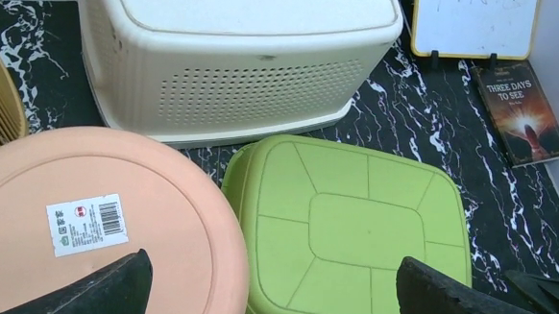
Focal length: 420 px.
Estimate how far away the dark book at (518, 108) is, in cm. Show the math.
Actual span ≈ 20.7 cm
Edge pixels: (500, 65), (541, 161)
Span in pixels = √((541 - 500)² + (161 - 65)²) = 104 px
Depth = focal length · actual span / span in pixels = 420 · 20.7 / 104 = 83.6 cm
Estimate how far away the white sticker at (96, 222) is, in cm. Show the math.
Actual span ≈ 4.4 cm
Edge pixels: (50, 231), (123, 217)
Span in pixels = √((123 - 50)² + (231 - 217)²) = 74 px
Depth = focal length · actual span / span in pixels = 420 · 4.4 / 74 = 25.0 cm
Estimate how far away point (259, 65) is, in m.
0.43
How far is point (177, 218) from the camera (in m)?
0.28
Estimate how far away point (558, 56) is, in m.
0.79
